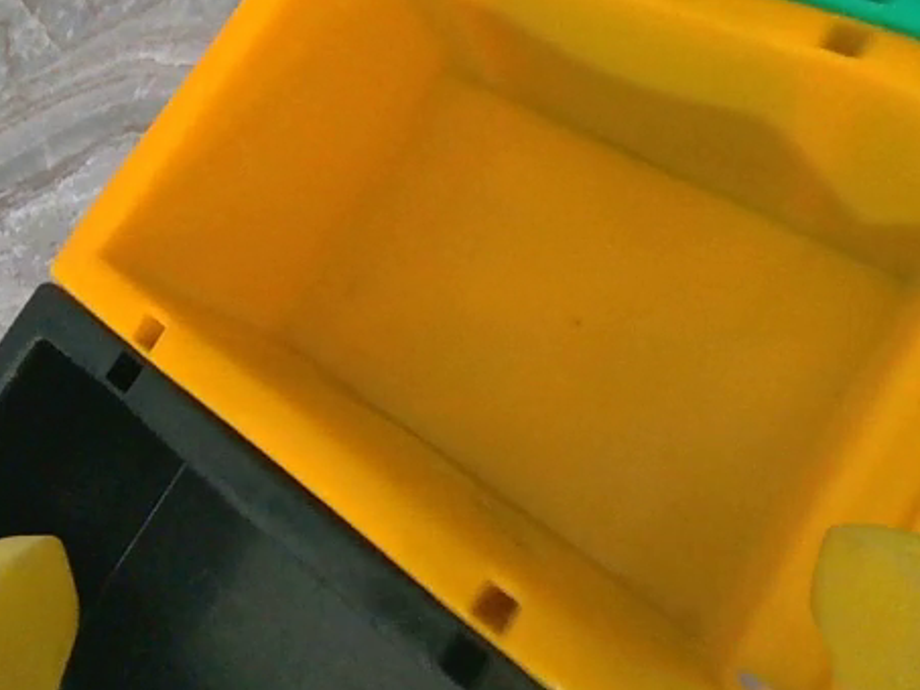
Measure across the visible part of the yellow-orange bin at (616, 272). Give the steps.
True span ≈ 12.0 cm
Edges: (394, 559), (791, 5)
Apparent span = √((791 − 394)² + (559 − 5)²) = 682 px
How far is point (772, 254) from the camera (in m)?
0.20
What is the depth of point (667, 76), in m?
0.17
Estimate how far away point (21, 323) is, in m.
0.18
